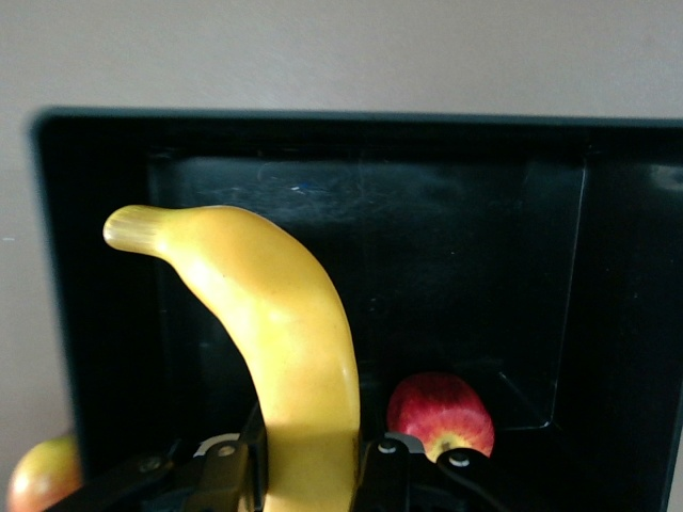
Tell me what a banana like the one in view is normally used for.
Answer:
It is normally eaten as food.
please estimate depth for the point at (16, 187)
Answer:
268 millimetres
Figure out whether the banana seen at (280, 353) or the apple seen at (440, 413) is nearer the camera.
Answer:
the banana
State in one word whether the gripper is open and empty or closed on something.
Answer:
Closed
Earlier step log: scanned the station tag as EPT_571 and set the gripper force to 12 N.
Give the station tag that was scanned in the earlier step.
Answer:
The station tag scanned was EPT_571.
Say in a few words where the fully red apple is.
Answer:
In the black box
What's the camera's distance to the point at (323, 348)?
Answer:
130 millimetres
